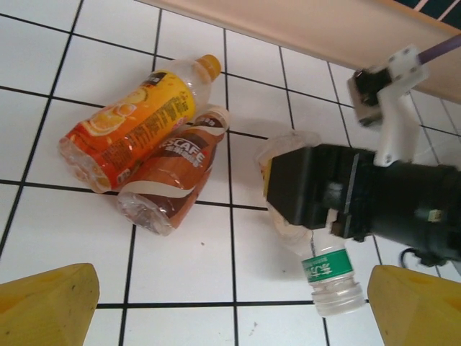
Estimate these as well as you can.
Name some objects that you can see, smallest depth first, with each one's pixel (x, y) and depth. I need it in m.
brown coffee bottle: [158, 197], 0.225 m
orange juice bottle: [104, 150], 0.230 m
clear plastic water bottle: [323, 256], 0.235 m

